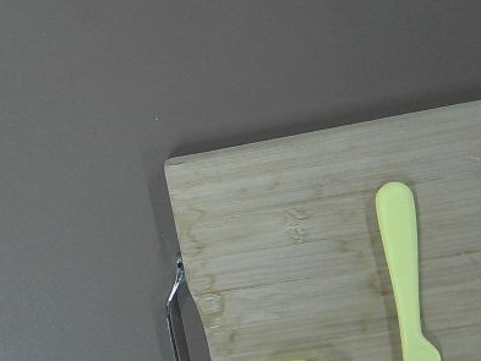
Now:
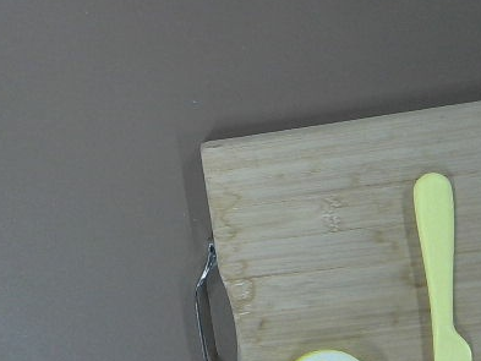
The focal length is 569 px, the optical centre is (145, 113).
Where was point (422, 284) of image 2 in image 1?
[389, 292]
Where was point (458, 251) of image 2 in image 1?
[423, 258]
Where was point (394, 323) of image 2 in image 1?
[363, 331]
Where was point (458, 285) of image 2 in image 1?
[424, 291]
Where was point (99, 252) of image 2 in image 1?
[70, 272]
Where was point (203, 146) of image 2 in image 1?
[167, 163]
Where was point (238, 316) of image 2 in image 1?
[208, 330]
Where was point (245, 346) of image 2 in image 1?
[217, 360]
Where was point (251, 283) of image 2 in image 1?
[220, 297]
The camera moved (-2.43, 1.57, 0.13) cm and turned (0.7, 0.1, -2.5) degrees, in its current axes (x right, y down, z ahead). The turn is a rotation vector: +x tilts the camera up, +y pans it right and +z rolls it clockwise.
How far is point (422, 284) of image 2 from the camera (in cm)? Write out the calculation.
Match in image 1: (389, 292)
Lens distortion: small
With the camera's turn undone = (389, 292) rotated by (-0.7, -0.1, 2.5) degrees = (381, 310)
Parallax in x = 381 - 422 = -41 px
Pixels from centre = 381 - 145 = 236 px
Depth = (focal length · move right - pixels from centre · move ahead) / parallax = (569 · (-2.43) - 236 · 0.13) / (-41) = (-1382.67 - 30.68) / (-41) = -1413.35 / (-41) = 34.5 cm
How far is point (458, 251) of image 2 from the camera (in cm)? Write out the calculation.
Match in image 1: (423, 258)
Lens distortion: small
With the camera's turn undone = (423, 258) rotated by (-0.7, -0.1, 2.5) degrees = (416, 277)
Parallax in x = 416 - 458 = -42 px
Pixels from centre = 416 - 145 = 271 px
Depth = (focal length · move right - pixels from centre · move ahead) / parallax = (569 · (-2.43) - 271 · 0.13) / (-42) = (-1382.67 - 35.23) / (-42) = -1417.9 / (-42) = 33.8 cm
